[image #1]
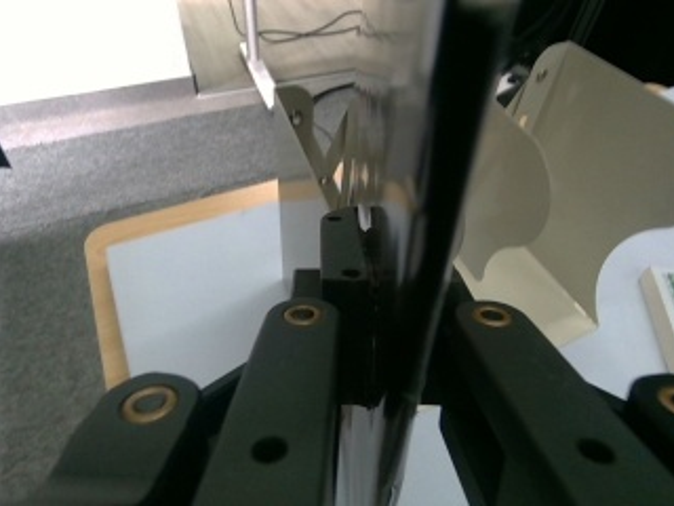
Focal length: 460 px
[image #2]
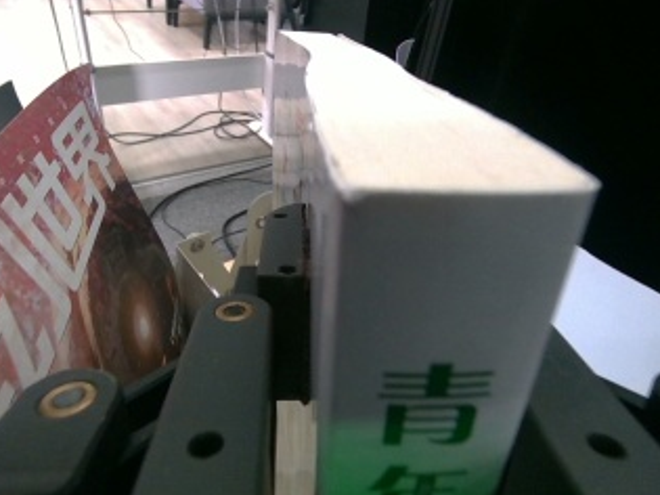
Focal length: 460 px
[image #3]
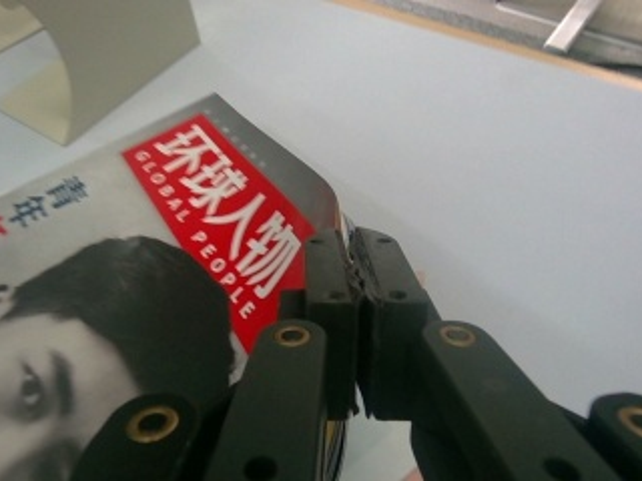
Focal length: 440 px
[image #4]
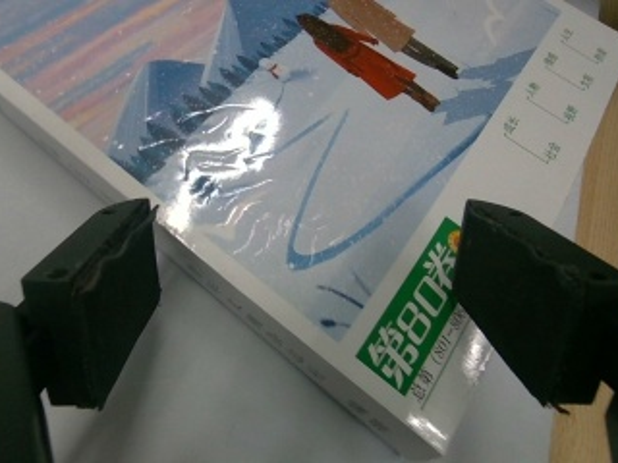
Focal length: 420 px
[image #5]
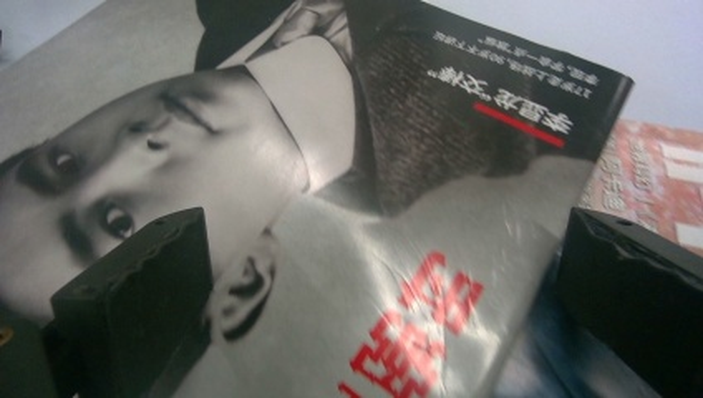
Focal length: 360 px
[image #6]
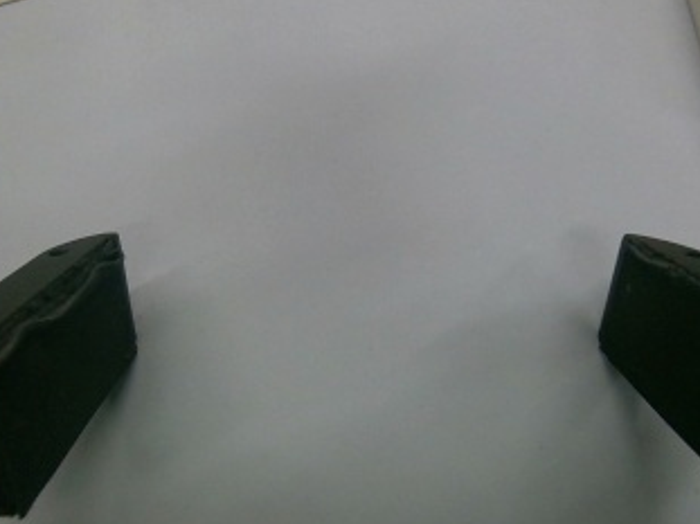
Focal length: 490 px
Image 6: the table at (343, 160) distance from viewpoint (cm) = 11
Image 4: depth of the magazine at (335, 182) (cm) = 11
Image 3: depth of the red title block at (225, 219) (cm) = 20
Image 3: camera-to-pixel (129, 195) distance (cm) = 21
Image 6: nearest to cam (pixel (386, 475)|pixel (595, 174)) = pixel (386, 475)
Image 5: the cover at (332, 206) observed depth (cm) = 11
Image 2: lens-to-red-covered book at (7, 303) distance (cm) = 12
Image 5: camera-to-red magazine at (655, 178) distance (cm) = 12
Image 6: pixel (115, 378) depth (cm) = 8
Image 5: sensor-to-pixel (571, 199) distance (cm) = 10
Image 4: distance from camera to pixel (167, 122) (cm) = 13
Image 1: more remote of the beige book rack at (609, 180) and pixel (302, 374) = beige book rack at (609, 180)
